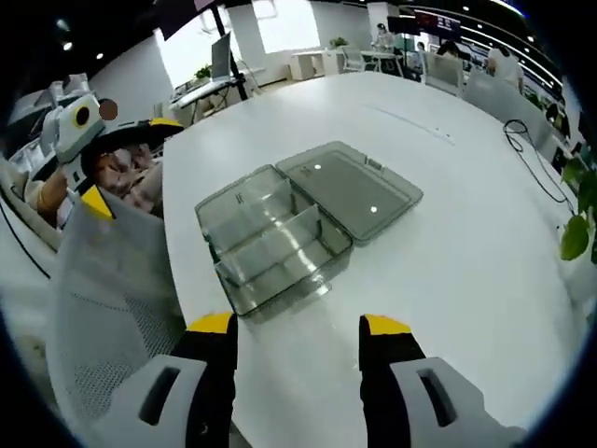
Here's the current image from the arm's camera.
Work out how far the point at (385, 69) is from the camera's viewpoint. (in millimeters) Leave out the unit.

2425

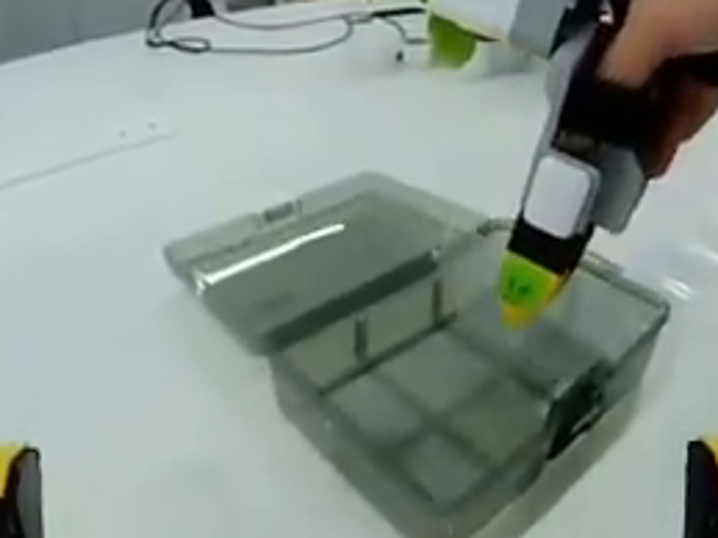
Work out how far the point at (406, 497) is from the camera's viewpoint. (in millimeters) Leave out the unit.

194

